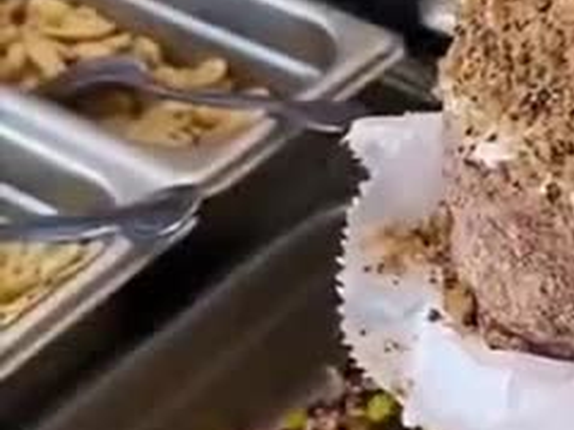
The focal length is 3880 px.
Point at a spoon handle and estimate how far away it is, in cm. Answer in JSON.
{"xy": [272, 106], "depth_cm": 163.1}
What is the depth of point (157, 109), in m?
1.74
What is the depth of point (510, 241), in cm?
117.4
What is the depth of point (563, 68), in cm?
114.6
